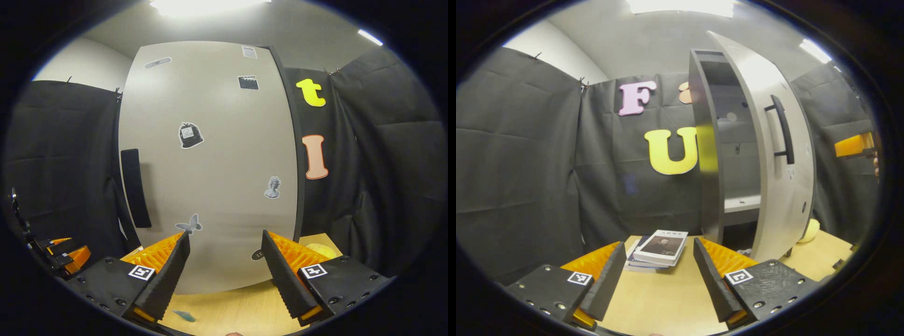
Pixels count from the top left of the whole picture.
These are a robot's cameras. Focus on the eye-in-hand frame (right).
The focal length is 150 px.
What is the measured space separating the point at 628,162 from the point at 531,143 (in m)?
0.614

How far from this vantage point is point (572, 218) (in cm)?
69.1

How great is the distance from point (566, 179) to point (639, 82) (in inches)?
39.25

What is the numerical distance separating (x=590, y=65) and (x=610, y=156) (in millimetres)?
1916

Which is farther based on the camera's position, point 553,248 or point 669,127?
point 669,127

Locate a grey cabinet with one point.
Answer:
[708, 163]

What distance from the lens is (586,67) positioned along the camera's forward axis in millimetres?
1308

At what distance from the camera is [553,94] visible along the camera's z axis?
588 mm

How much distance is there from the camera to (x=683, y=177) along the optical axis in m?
0.910

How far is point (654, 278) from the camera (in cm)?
43.9

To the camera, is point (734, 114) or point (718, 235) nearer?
point (718, 235)

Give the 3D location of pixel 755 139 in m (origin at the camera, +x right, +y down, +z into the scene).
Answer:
(0.402, -0.173, 0.709)

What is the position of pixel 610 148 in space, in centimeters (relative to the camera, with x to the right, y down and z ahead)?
(-45.1, -14.4, 89.5)

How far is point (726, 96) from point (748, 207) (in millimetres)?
672

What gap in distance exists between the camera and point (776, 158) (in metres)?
0.209

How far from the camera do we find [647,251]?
51.1 cm

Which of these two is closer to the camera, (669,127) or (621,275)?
(621,275)

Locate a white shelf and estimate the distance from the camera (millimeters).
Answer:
(740,203), 455 millimeters

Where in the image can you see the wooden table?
[659,303]

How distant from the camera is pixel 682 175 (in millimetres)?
910
